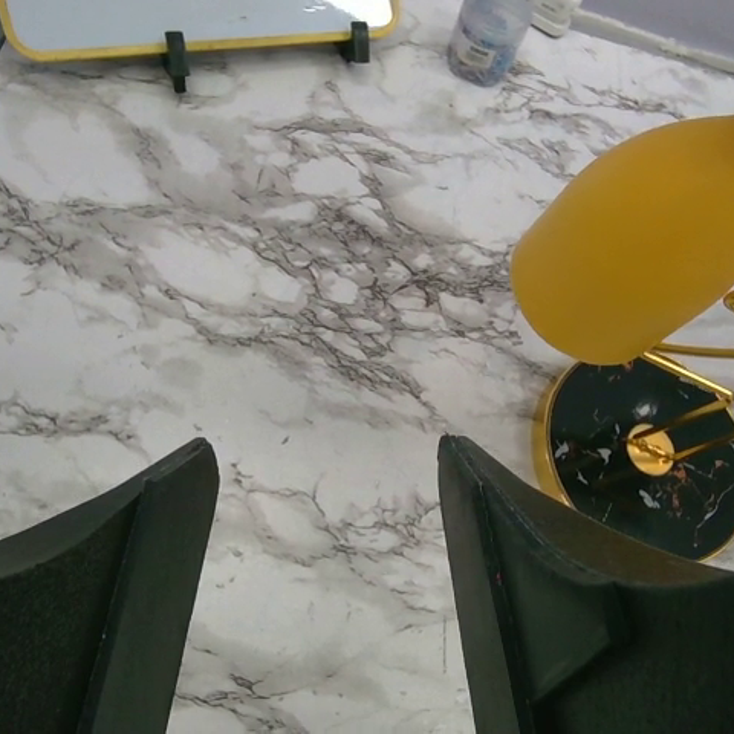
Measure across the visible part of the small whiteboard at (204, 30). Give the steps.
Real size ≈ 28.7 cm
Edge pixels: (5, 30), (390, 30)
Size in pixels = 390 - 5 = 385 px
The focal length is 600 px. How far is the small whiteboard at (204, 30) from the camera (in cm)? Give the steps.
Depth = focal length × real size / size in pixels = 600 × 28.7 / 385 = 44.7 cm
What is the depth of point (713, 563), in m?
0.40
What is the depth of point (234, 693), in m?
0.33
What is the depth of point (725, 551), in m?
0.41
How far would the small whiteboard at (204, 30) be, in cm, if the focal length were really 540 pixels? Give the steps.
Depth = focal length × real size / size in pixels = 540 × 28.7 / 385 = 40.3 cm
